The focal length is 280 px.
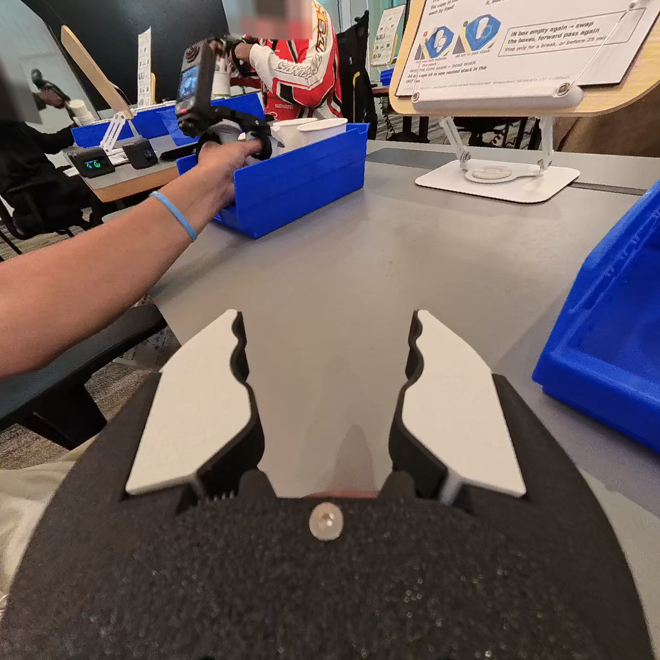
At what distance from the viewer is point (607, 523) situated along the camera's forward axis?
0.053 metres

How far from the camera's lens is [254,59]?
1097 mm

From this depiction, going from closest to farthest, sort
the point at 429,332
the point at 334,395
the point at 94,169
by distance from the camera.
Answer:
the point at 429,332 < the point at 334,395 < the point at 94,169

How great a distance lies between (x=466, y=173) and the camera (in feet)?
1.733

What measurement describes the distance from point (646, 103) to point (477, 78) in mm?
1400

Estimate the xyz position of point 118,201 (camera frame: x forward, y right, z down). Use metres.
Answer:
(0.744, -0.569, -0.344)

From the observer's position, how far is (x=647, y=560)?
128mm

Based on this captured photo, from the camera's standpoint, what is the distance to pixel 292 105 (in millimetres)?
1218

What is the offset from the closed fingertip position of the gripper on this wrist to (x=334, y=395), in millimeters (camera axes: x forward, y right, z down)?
(73, 4, 61)

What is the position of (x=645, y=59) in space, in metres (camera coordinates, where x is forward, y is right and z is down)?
(0.273, 0.310, -0.267)

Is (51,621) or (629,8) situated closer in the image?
(51,621)

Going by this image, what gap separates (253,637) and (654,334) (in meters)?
0.317

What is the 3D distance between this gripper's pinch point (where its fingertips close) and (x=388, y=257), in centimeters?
23.7

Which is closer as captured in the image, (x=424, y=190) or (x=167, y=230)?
(x=167, y=230)

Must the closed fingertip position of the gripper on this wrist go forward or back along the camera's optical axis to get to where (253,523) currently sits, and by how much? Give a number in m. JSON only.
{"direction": "back", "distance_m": 0.095}

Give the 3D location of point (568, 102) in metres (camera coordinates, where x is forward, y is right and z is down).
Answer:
(0.308, 0.265, -0.254)

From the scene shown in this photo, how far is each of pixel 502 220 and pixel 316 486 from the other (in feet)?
1.332

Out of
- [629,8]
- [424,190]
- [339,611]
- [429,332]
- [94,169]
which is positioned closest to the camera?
[339,611]

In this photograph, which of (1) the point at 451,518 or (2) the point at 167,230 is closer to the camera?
(1) the point at 451,518

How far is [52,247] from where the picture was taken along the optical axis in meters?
0.295

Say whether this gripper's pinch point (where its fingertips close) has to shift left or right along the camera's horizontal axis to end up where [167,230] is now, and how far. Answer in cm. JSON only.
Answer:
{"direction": "left", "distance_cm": 20.1}

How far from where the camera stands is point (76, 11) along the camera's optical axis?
97.33 inches

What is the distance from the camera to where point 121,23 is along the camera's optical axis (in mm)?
2671

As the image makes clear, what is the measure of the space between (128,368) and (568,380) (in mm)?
1636

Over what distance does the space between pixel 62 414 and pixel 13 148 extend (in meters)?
2.134

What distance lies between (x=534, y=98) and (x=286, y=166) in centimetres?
31.8

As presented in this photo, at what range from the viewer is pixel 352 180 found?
0.529 metres
